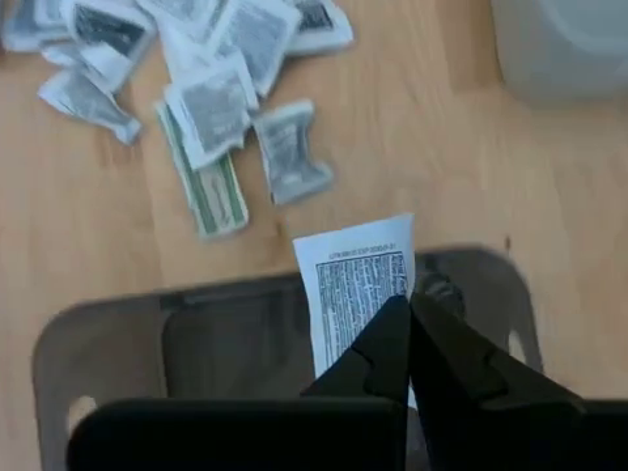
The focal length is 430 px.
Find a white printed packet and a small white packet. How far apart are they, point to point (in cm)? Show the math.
White printed packet: at (110, 26), depth ≈ 24.2 cm
Small white packet: at (209, 100), depth ≈ 24.3 cm
Gap in the image plane ≈ 7.1 cm
Depth gap = 24.3 − 24.2 = 0.1 cm
Distance = √(gap in the image plane² + depth gap²) = √(7.1² + 0.1²) = 7.1 cm
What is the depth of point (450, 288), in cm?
23.9
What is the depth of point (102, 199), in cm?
24.8
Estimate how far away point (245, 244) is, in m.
0.24
